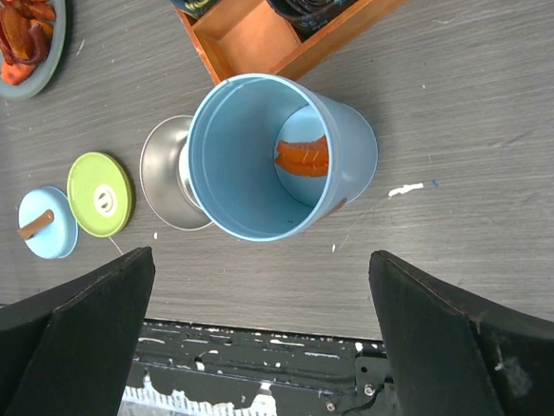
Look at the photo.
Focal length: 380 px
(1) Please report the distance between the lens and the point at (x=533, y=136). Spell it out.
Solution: thirty centimetres
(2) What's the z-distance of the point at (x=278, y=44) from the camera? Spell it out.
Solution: thirty-eight centimetres
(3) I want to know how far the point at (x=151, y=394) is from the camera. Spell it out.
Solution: fifty-two centimetres
